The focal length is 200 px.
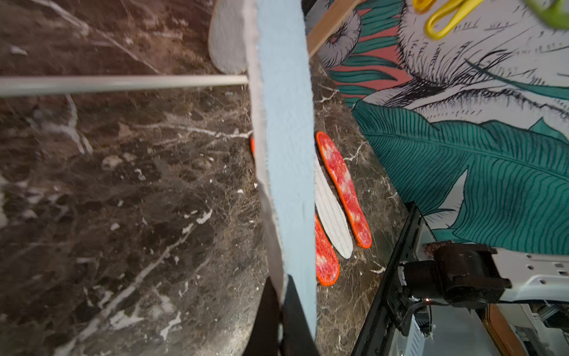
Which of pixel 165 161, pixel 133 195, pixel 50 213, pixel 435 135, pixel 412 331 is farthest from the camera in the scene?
pixel 435 135

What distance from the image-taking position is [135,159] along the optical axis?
8.11 inches

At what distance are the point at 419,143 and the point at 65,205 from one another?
750 mm

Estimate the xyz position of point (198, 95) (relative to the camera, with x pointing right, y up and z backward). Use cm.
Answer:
(-11.6, 10.4, -28.8)

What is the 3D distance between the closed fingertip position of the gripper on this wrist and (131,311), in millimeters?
147

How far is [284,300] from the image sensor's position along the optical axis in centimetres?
7.6

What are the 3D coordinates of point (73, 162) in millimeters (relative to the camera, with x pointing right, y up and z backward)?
(-181, 8, -175)

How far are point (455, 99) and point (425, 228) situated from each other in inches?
13.91

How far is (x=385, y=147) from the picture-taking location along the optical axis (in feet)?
2.191

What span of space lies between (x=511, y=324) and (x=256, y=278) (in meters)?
0.937

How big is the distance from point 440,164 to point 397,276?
0.365 metres

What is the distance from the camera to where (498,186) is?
0.514m

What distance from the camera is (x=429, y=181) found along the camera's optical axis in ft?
2.003

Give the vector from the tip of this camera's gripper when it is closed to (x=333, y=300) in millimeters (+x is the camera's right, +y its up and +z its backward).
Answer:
(79, -126, -199)

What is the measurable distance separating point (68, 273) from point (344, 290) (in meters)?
0.325

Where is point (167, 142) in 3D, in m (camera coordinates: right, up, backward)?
(-0.130, 0.033, -0.233)

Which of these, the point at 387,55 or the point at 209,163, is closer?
the point at 209,163

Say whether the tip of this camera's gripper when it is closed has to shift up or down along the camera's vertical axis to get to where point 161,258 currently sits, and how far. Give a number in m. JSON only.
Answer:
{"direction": "down", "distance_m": 0.025}

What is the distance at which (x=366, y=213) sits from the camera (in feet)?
1.467

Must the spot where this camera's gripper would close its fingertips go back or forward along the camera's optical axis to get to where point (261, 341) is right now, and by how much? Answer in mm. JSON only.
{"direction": "back", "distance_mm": 35}

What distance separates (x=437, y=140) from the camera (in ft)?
1.877

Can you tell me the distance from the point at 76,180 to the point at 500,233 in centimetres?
86.5

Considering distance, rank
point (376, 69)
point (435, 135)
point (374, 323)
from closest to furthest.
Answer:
point (374, 323) < point (435, 135) < point (376, 69)

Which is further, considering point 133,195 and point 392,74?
point 392,74

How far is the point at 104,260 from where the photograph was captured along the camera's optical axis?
163mm

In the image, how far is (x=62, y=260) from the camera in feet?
0.491

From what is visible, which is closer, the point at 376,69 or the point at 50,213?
the point at 50,213
